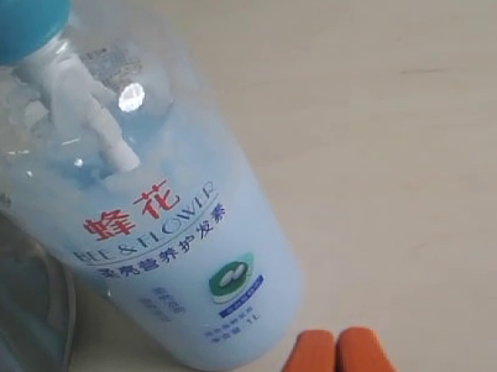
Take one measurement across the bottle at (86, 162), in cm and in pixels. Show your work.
True size ≈ 8.3 cm
Endpoints: (28, 233), (182, 48)
Apparent size = √((182 - 28)² + (233 - 48)²) = 241 px
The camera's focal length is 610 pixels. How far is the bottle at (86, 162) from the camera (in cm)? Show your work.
Depth = focal length · true size / apparent size = 610 · 8.3 / 241 = 21.0 cm
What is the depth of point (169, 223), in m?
0.216
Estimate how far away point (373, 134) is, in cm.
39.1
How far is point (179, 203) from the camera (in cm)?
21.4
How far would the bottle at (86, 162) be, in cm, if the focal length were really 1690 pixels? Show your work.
Depth = focal length · true size / apparent size = 1690 · 8.3 / 241 = 58.2 cm
